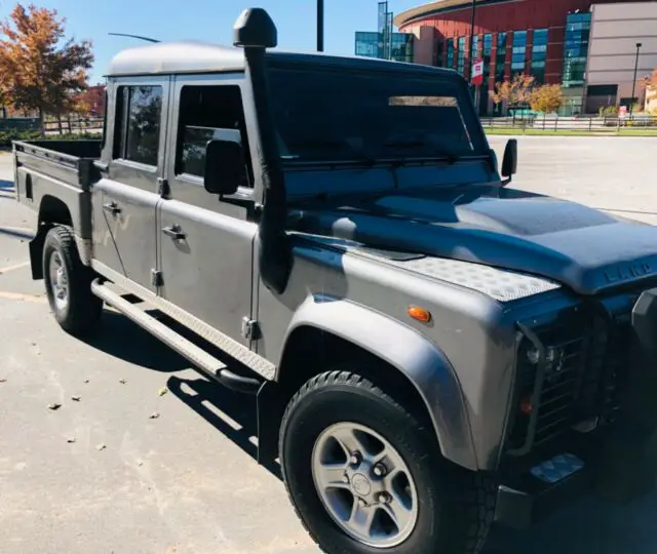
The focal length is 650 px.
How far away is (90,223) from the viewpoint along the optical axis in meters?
4.78

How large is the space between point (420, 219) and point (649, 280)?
3.12ft

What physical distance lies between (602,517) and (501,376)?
1644mm

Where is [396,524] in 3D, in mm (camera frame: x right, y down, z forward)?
(267, 971, 2547)

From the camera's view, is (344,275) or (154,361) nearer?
(344,275)

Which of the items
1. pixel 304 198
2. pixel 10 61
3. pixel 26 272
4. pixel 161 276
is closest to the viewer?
pixel 304 198

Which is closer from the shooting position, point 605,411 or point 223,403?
point 605,411

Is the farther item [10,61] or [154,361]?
[10,61]

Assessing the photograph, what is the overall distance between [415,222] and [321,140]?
2.66 feet

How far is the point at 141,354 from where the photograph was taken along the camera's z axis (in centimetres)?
517

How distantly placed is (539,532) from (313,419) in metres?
1.30

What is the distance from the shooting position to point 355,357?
2680 mm

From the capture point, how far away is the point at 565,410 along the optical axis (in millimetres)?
2295

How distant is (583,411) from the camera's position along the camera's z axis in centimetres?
234

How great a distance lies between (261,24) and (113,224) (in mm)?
2248

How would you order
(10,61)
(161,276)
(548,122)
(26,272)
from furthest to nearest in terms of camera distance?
1. (548,122)
2. (10,61)
3. (26,272)
4. (161,276)

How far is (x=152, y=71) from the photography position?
3953 millimetres

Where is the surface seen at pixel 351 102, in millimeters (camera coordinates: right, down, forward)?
(125, -946, 3512)

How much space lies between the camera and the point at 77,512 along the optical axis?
3.16 metres

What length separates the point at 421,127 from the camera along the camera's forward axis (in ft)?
12.4

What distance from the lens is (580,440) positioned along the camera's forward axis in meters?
2.42

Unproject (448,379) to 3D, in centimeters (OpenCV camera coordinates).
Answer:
(40, 34, 218)

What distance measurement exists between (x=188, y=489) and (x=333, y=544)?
0.98 meters
